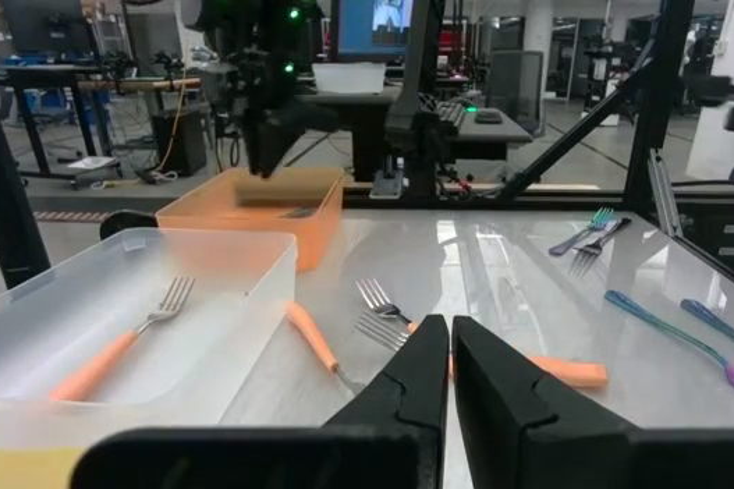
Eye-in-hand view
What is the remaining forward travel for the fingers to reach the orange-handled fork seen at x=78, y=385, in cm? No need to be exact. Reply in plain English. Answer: For the fingertips to be even with the orange-handled fork seen at x=78, y=385, the arm must advance 17 cm.
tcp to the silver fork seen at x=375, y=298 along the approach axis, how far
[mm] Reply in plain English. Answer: To be level with the silver fork seen at x=375, y=298, the gripper must still advance 346 mm.
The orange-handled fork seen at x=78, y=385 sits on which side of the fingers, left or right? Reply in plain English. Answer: Relative to my fingers, the orange-handled fork seen at x=78, y=385 is on my left.
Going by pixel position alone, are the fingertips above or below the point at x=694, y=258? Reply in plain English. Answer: The fingertips appear below the point at x=694, y=258 in the image.
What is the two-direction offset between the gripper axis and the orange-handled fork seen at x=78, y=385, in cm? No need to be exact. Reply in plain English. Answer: Aligning the claw with the orange-handled fork seen at x=78, y=385 in the gripper frame takes 25 cm left and 14 cm down.
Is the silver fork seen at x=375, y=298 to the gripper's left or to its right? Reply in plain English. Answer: In the photo, the silver fork seen at x=375, y=298 is found to the left of the gripper.
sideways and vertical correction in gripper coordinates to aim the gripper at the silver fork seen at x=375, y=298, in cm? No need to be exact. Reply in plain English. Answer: The sideways and vertical offset from the gripper's axis to the silver fork seen at x=375, y=298 is 5 cm left and 16 cm down.
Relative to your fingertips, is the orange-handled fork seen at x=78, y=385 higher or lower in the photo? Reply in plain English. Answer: The orange-handled fork seen at x=78, y=385 is lower in the photo.
